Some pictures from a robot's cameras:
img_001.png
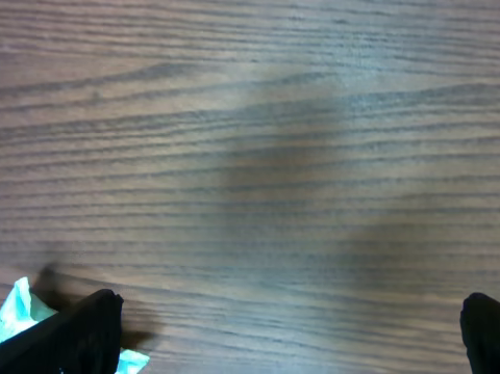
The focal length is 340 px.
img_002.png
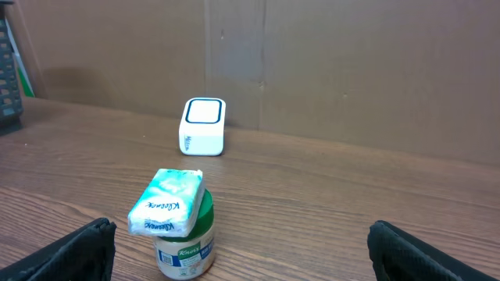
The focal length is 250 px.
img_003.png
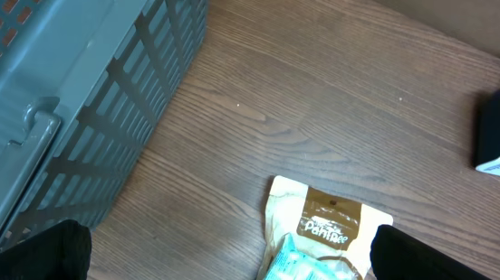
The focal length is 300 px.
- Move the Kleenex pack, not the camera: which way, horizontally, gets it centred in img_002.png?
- Right.
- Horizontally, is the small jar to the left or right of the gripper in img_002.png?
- Left.
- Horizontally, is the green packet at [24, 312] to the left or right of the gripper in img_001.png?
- Left.
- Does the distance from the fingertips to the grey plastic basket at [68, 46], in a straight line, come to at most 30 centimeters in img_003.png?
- No.
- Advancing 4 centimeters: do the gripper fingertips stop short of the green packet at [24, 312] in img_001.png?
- Yes.
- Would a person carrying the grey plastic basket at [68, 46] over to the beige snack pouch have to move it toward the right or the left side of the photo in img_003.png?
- Right.
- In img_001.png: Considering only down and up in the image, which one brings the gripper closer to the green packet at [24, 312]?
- Down.
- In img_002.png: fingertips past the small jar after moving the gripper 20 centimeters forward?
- Yes.
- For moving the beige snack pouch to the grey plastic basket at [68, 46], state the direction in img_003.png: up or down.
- Up.
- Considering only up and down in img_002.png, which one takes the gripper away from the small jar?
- Up.
